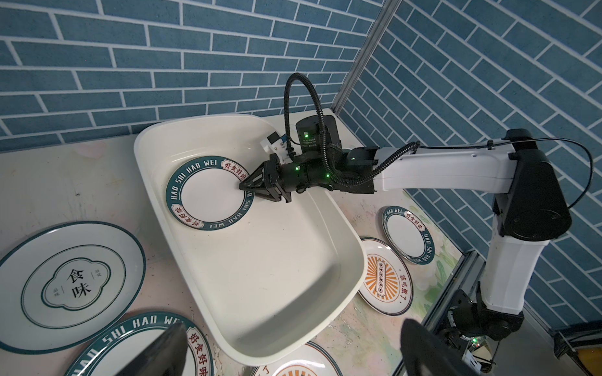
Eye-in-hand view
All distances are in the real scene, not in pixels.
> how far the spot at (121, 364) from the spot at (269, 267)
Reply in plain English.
The actual distance between the spot at (121, 364) and the spot at (269, 267) is close to 25.2 cm.
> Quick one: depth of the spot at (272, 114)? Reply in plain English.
Relative to the camera, the spot at (272, 114) sits at a depth of 79.1 cm.
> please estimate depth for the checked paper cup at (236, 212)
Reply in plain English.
I don't see any checked paper cup in this image.
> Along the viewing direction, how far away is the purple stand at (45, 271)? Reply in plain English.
I don't see a purple stand.
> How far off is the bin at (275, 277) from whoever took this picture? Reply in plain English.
The camera depth at the bin at (275, 277) is 42.6 cm.
